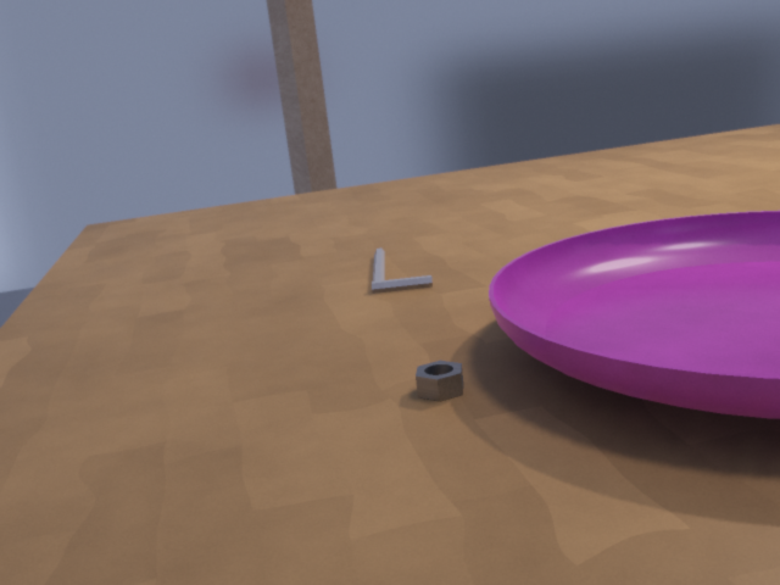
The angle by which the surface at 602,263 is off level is 35°.
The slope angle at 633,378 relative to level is 74°.
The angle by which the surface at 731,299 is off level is 0°.
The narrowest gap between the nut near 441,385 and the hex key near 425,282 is 13.0 cm.
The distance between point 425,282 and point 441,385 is 14.8 cm.
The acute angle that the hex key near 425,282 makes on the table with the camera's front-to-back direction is 2°.
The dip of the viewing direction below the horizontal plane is 16°.
